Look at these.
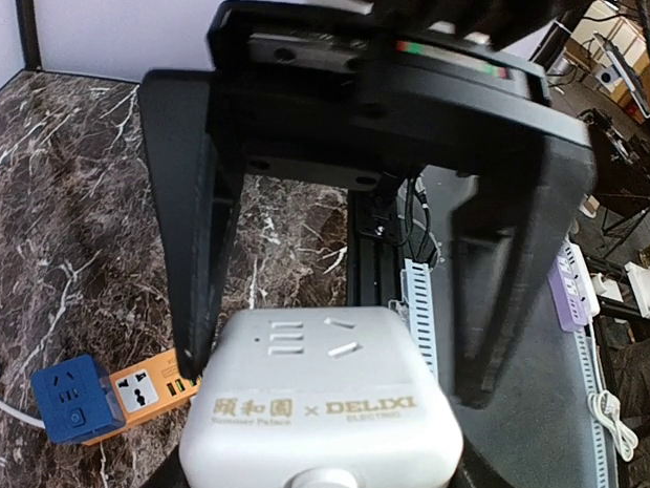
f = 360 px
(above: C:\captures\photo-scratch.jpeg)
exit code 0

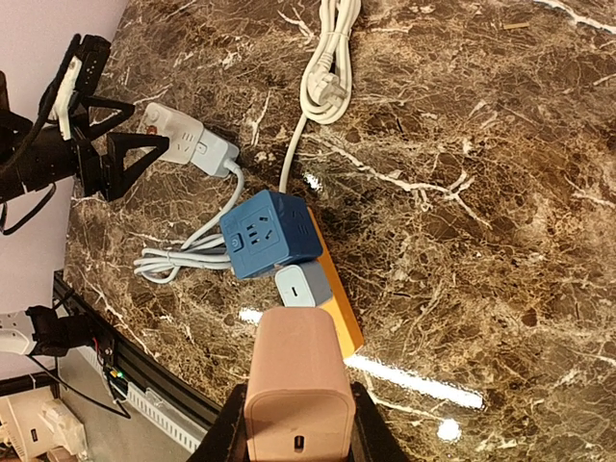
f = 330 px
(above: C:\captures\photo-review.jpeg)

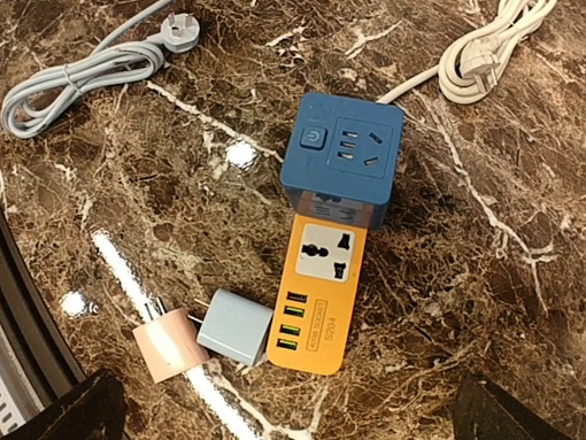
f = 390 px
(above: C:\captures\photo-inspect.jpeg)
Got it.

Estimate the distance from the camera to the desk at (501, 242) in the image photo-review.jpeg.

roughly 25.9 centimeters

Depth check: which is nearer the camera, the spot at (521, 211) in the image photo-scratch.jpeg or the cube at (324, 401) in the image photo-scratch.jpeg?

the cube at (324, 401) in the image photo-scratch.jpeg

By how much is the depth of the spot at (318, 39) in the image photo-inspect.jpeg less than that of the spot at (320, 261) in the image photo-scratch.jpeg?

13.8 centimeters

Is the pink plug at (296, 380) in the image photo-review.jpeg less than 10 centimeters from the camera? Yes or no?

yes

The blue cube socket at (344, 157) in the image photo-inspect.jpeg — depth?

roughly 20.5 centimeters

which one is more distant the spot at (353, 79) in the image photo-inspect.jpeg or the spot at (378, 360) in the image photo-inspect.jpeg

the spot at (353, 79) in the image photo-inspect.jpeg

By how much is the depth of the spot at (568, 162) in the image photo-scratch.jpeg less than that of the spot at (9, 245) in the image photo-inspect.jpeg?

22.7 centimeters

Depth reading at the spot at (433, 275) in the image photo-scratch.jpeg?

roughly 51.3 centimeters

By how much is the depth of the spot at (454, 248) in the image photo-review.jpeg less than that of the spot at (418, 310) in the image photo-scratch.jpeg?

18.9 centimeters

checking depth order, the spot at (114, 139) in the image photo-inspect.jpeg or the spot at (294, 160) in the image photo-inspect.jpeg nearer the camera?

the spot at (294, 160) in the image photo-inspect.jpeg

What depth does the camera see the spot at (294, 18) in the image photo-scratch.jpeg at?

roughly 8.3 centimeters

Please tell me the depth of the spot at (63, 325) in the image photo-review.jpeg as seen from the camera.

roughly 47.9 centimeters

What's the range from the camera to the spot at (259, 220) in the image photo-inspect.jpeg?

roughly 29.5 centimeters

